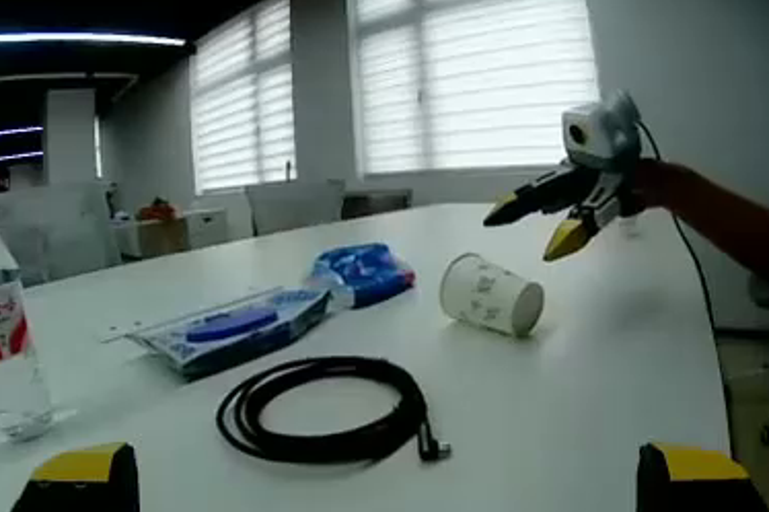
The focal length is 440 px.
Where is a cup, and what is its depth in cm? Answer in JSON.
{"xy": [490, 297], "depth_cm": 38.8}
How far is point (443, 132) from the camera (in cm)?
270.7
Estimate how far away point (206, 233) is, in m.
3.27
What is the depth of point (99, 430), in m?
0.24
